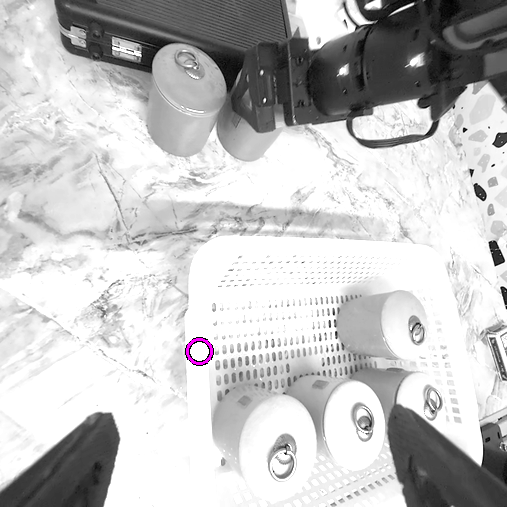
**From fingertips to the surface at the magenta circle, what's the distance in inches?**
about 5.5 inches

